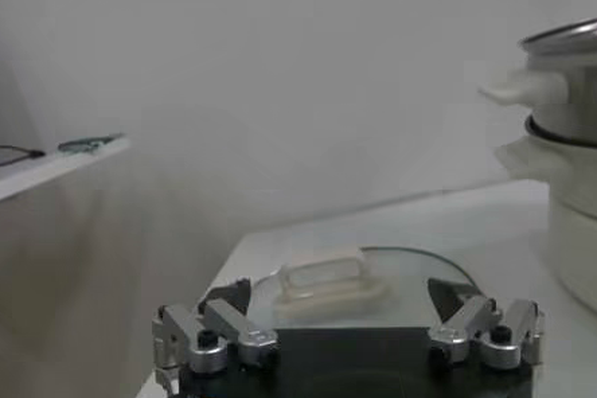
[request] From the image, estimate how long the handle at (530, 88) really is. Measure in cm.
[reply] 6.7
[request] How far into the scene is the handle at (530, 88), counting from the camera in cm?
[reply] 31.3
